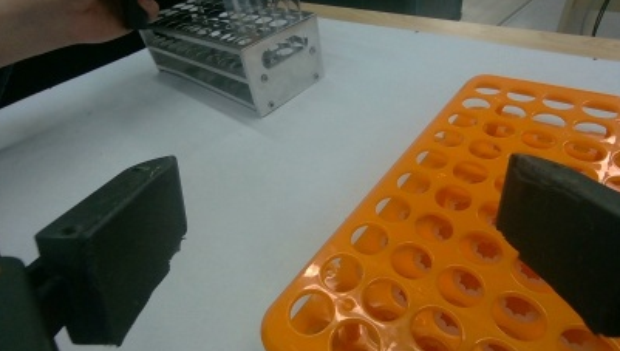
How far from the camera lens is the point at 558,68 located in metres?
0.327

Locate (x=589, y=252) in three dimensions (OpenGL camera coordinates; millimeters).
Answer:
(56, -15, -65)

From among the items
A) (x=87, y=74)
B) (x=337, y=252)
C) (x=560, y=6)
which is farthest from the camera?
(x=560, y=6)

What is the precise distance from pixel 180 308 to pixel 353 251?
0.397 feet

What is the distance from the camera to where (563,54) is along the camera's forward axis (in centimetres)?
34.5

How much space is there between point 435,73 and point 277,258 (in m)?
0.267

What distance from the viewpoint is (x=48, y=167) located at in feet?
1.162

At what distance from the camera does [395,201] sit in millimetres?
180

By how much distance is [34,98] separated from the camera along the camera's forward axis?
0.492 metres

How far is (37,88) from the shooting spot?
544mm

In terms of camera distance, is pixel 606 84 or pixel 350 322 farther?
pixel 606 84

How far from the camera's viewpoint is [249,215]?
256 millimetres

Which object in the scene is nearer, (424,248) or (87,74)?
(424,248)

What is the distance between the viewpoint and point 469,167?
186mm

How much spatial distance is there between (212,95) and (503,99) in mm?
314

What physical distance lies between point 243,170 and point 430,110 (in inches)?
7.15

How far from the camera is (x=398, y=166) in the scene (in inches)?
7.73

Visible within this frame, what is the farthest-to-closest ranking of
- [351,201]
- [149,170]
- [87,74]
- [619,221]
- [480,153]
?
1. [87,74]
2. [351,201]
3. [480,153]
4. [149,170]
5. [619,221]

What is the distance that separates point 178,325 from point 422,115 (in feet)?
0.845

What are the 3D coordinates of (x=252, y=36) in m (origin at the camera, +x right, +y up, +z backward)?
(-0.055, 0.136, -0.326)

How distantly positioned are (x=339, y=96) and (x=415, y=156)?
0.586ft

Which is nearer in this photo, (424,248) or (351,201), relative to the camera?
(424,248)

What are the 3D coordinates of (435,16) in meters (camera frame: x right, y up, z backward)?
(0.652, 0.828, -1.715)
